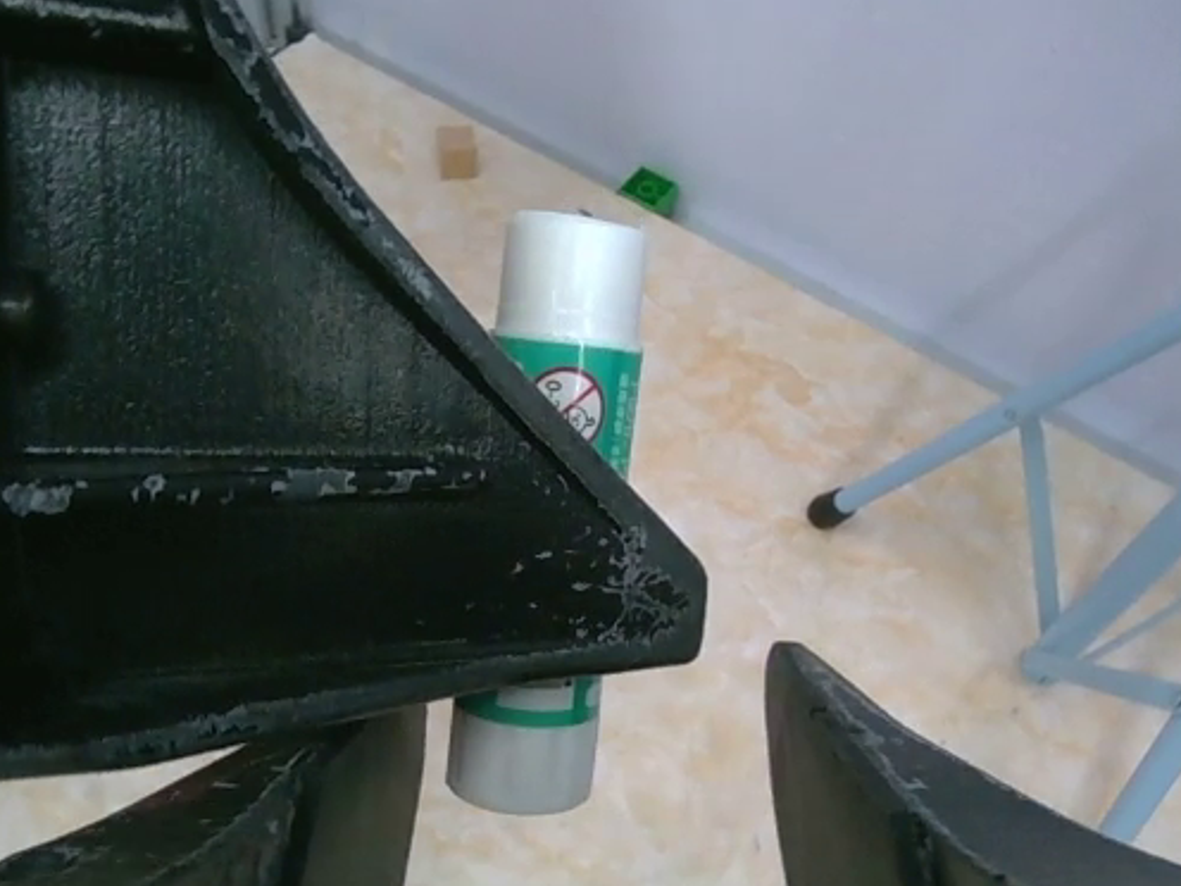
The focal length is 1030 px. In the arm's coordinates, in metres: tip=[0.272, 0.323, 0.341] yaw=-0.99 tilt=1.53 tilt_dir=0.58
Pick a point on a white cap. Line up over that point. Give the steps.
White cap: at (567, 301)
Going straight down, the gripper lands at: (594, 663)
Gap right in the picture ≈ -0.009 m
Gap up in the picture ≈ 0.019 m
Picture right, in the arm's axes = (cos(yaw), sin(yaw)) = (cos(-0.99), sin(-0.99)) = (0.549, -0.836)
Picture up, in the arm's axes = (-sin(yaw), cos(yaw)) = (0.836, 0.549)
Move = gap right · picture right + gap up · picture up = -0.009 · (0.549, -0.836) + 0.019 · (0.836, 0.549) = (0.011, 0.018) m
New position = tip + move = (0.272, 0.323) + (0.011, 0.018) = (0.283, 0.341) m
Length of the move = √(0.011² + 0.018²) = 0.021 m
Already lined up (within 0.02 m)? 0.021 ≥ 0.02, so no
